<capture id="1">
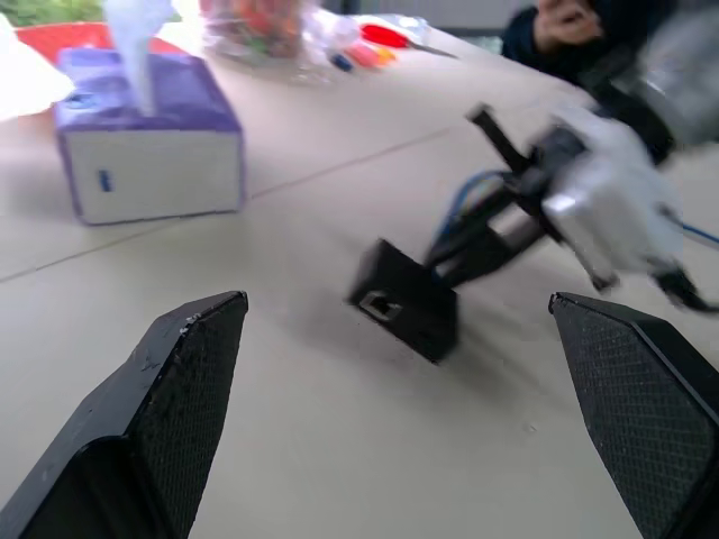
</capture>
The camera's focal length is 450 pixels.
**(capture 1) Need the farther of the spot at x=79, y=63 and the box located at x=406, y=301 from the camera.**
spot at x=79, y=63

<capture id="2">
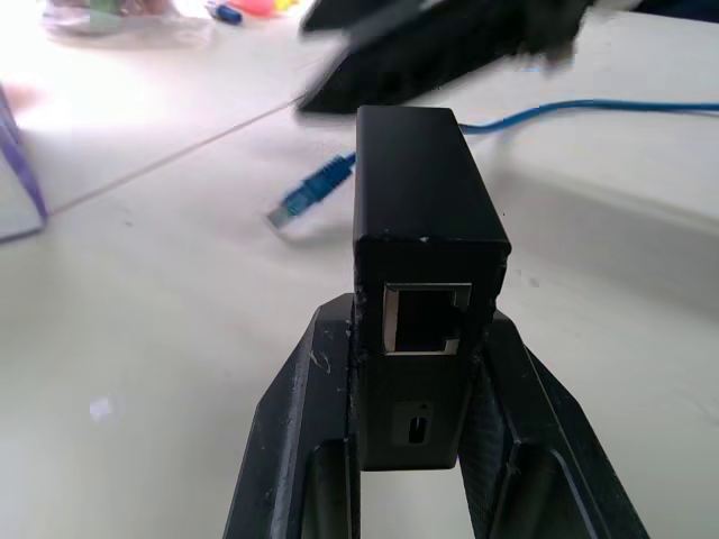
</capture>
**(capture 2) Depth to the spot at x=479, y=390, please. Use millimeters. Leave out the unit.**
72

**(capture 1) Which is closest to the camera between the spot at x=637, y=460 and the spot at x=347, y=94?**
spot at x=637, y=460

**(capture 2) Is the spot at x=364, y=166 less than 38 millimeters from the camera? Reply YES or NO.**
NO

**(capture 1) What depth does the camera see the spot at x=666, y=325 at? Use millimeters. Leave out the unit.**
73

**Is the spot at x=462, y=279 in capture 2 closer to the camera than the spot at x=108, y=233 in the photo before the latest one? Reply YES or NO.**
YES

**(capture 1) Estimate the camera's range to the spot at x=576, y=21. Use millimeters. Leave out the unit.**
773

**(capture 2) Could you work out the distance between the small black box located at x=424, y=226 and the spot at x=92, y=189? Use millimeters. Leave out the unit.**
252

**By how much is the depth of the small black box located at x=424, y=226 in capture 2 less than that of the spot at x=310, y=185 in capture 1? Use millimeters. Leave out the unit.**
275

